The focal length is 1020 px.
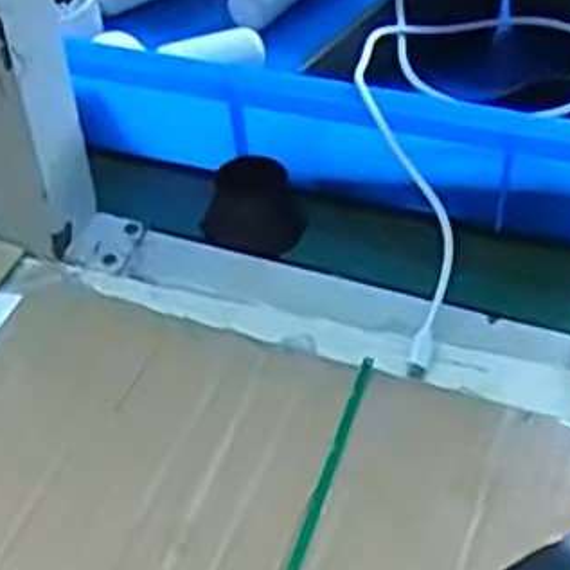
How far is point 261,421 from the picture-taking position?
1.423ft

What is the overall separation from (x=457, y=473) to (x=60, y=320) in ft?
0.657

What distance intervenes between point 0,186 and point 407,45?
0.230 m

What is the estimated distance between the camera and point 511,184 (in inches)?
19.84

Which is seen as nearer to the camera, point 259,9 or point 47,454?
point 47,454

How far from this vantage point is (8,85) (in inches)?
17.61

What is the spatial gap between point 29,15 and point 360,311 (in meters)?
0.197

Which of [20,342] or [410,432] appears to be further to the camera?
[20,342]

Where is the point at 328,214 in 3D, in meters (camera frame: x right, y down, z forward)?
(0.022, -0.036, 0.544)

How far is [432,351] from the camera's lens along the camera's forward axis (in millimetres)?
461

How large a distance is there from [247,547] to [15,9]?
24.0 cm

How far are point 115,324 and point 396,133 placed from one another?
0.158 m

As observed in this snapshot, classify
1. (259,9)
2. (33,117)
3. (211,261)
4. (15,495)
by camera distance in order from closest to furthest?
1. (15,495)
2. (33,117)
3. (211,261)
4. (259,9)

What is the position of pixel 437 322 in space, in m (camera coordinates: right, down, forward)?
(0.069, 0.018, 0.471)

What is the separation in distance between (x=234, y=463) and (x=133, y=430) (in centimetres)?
4.7

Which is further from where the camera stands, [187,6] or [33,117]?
[187,6]

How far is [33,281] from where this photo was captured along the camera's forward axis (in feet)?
1.649

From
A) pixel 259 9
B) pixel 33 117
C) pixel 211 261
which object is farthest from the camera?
pixel 259 9

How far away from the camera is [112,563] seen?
0.387m

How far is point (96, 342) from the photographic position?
0.471 metres

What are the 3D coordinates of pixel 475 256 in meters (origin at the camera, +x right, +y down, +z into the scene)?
(0.093, -0.013, 0.512)

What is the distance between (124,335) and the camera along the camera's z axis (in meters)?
0.473

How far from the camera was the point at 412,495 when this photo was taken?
406 millimetres
